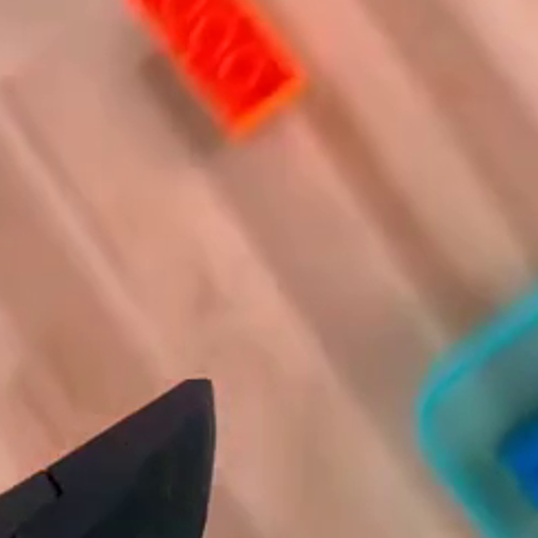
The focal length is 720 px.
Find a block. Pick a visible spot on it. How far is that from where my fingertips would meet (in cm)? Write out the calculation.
Where the fingertips would meet: at (395, 407), depth ≈ 10.9 cm
Block: at (221, 42), depth ≈ 25.6 cm
Forward = object depth - fingertip depth = 25.6 - 10.9 = 14.7 cm
Right of the fingertips ≈ -4.8 cm
Down from the fingertips ≈ -10.6 cm
Total distance = √(forward² + right² + down²) = √(14.7² + (-4.8)² + (-10.6)²) = 18.7 cm
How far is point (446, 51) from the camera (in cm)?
28.3
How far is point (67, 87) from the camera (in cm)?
27.5
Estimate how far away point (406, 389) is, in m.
0.282
